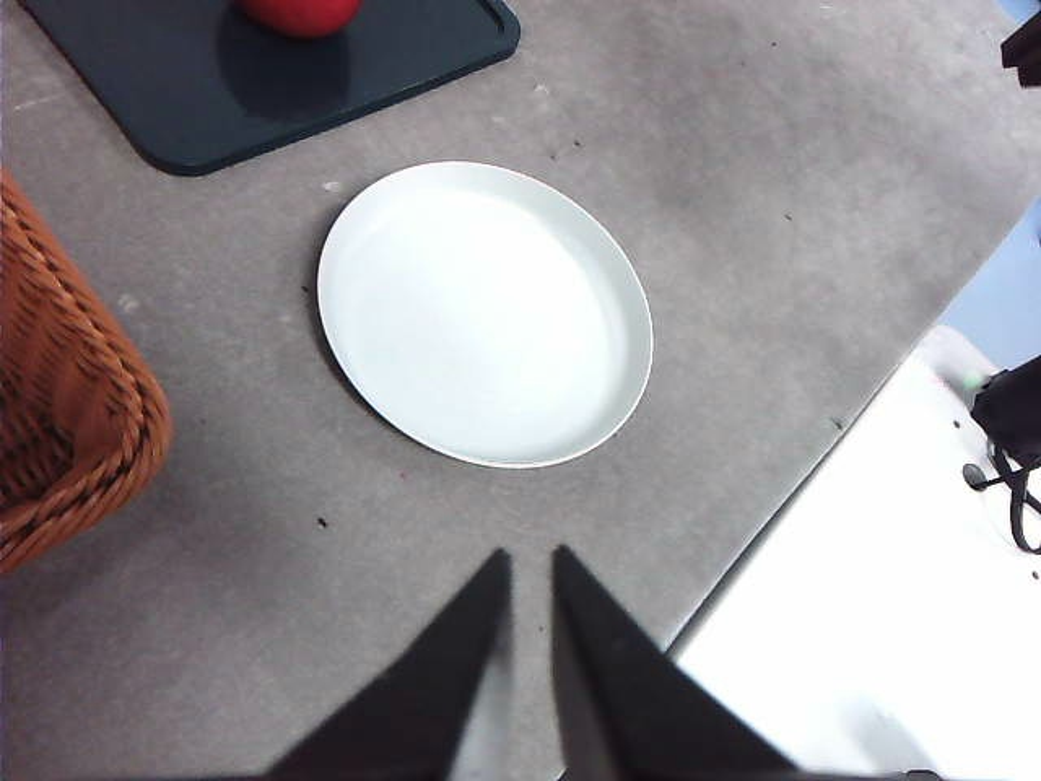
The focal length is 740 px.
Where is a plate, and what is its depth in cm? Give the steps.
Pixel: (485, 316)
Edge pixels: (329, 237), (642, 393)
Apparent span = sqrt((642 - 329)^2 + (393 - 237)^2) = 350 px
True span: about 18.8 cm
Distance = focal length * true span / apparent span = 740 * 18.8 / 350 = 39.7 cm
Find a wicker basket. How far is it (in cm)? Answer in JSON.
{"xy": [85, 414], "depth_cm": 28.6}
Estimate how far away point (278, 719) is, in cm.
29.9
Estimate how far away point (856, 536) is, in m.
0.442
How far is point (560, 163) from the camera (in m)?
0.484
